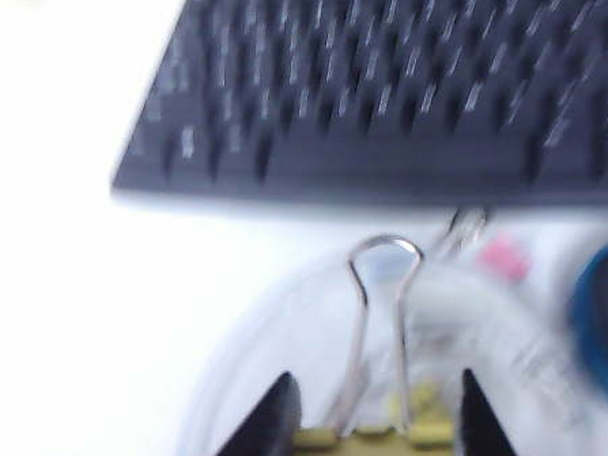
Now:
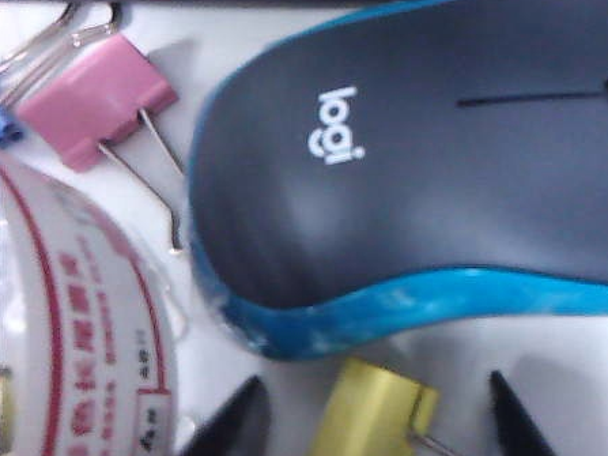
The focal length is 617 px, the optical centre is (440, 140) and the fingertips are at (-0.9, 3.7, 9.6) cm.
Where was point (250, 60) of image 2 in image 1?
[605, 252]
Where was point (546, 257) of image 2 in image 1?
out of view
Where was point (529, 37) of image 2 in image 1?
out of view
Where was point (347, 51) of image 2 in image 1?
out of view
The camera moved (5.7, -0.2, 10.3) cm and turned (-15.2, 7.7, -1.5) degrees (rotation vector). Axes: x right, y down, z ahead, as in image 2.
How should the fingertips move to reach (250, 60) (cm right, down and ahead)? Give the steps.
Match in image 1: (605, 252)
Lens distortion: small
Corrected for the turn = (605, 252) rotated by (15.2, -7.7, 1.5) degrees = (516, 89)
Disparity in x = 516 - 250 = 266 px
Pixels from centre = 516 - 440 = 76 px
Depth = (focal length * move right - pixels from centre * move ahead) / disparity = (617 * 5.7 - 76 * 10.3) / 266 = (3516.9 - 782.8) / 266 = 2734.1 / 266 = 10.3 cm
Right of the camera = (x - centre x) * depth / focal length = (250 - 440) * 10.3 / 617 = -3.2 cm
Down from the camera = (y - centre y) * depth / focal length = (60 - 140) * 10.3 / 617 = -1.3 cm
From the fingertips = (right, down, depth) - fingertips = (-3.2, -1.3, 10.3) - (-0.9, 3.7, 9.6) = (-2.3, -5.0, 0.7) cm
Would closing now pinch that exact spot? no
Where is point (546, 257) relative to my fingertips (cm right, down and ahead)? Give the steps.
Match in image 1: out of view, so can't triangulate
Depth ~ 8.5 cm
Right of the camera = (x - centre x) * depth / focal length = (546 - 440) * 8.5 / 617 = 1.5 cm
Down from the camera = (y - centre y) * depth / focal length = (257 - 140) * 8.5 / 617 = 1.6 cm
From the fingertips = (right, down, depth) - fingertips = (1.5, 1.6, 8.5) - (-0.9, 3.7, 9.6) = (2.4, -2.1, -1.1) cm
Would closing now pinch that exact spot? no
